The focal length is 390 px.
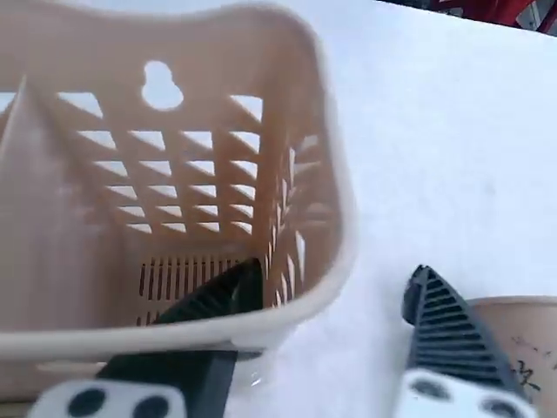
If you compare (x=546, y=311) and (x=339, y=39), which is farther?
(x=339, y=39)

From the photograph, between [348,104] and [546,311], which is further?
[348,104]

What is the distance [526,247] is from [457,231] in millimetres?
46

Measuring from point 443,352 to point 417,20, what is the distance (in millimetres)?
333

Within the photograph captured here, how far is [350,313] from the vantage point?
23.0 centimetres

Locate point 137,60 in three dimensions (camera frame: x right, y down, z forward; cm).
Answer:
(-4.6, -4.8, 13.3)

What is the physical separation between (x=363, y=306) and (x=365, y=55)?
20.4cm

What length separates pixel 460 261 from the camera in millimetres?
253

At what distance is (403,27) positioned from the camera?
341 mm

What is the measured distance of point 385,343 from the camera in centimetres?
22.4

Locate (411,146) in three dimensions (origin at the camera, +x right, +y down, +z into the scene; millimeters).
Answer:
(101, -41, 289)

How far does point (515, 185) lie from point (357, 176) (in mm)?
113

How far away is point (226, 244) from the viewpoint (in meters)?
0.218

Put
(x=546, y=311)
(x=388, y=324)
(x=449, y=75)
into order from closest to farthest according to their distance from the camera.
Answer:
(x=546, y=311), (x=388, y=324), (x=449, y=75)

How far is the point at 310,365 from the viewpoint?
8.42 inches

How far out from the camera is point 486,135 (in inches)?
11.71

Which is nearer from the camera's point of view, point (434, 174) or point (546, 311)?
point (546, 311)

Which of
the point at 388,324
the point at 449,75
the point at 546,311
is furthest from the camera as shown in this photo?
the point at 449,75

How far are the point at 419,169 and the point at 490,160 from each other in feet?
0.177

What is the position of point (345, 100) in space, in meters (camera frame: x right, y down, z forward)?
(0.055, -0.079, 0.306)

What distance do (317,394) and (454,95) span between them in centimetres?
24.3

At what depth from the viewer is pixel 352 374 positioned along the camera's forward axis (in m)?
0.214

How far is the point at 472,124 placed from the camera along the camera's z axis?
0.987 feet
